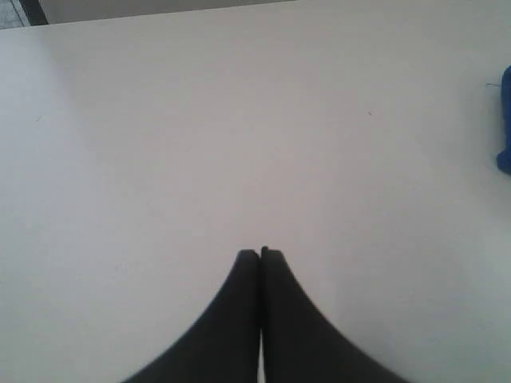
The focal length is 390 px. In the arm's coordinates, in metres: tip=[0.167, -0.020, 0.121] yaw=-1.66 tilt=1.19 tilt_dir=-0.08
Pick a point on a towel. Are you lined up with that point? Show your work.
Towel: at (505, 120)
Where the gripper would land if it went straight down: below the image
Gap right in the image ≈ 0.220 m
Gap up in the image ≈ 0.230 m
Image right, in the arm's axes = (cos(yaw), sin(yaw)) = (cos(-1.66), sin(-1.66)) = (-0.089, -0.996)
Image up, in the arm's axes = (-sin(yaw), cos(yaw)) = (0.996, -0.089)
Move = gap right · image right + gap up · image up = 0.220 · (-0.089, -0.996) + 0.230 · (0.996, -0.089) = (0.210, -0.240) m
Target = tip + move = (0.167, -0.020) + (0.210, -0.240) = (0.377, -0.260) m
Length of the move = √(0.210² + (-0.240)²) = 0.319 m
Lined up (within 0.02 m)? 0.319 ≥ 0.02, so no
